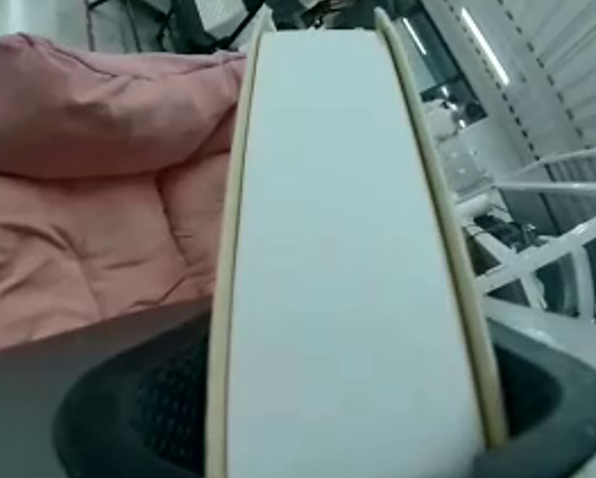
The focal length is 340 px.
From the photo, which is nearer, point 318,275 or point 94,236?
point 318,275

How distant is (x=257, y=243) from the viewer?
88 mm

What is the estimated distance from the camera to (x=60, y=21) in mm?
988

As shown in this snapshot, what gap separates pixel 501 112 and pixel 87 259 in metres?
5.217

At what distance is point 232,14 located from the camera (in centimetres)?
104.0

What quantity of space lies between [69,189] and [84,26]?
1146mm

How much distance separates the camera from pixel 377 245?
0.280 ft

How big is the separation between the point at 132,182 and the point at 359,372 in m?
0.591

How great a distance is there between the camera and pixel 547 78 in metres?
3.283

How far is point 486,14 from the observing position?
3.412 m

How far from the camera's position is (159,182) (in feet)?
2.101

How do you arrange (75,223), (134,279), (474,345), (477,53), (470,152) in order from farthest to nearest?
1. (470,152)
2. (477,53)
3. (134,279)
4. (75,223)
5. (474,345)

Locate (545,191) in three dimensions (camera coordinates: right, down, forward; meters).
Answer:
(1.215, -0.167, 1.450)

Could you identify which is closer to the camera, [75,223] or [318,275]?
[318,275]

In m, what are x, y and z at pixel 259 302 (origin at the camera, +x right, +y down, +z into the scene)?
(-0.009, 0.015, 0.083)

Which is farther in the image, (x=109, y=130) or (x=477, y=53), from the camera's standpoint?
(x=477, y=53)

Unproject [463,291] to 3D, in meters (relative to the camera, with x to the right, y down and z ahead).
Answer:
(0.039, 0.014, 0.079)

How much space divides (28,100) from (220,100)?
334 millimetres

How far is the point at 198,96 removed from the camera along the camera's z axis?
0.525 metres

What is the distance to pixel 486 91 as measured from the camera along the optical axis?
13.644 feet

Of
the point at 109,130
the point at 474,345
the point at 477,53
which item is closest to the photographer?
the point at 474,345

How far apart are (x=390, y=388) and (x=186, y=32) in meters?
1.372

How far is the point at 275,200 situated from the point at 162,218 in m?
0.603
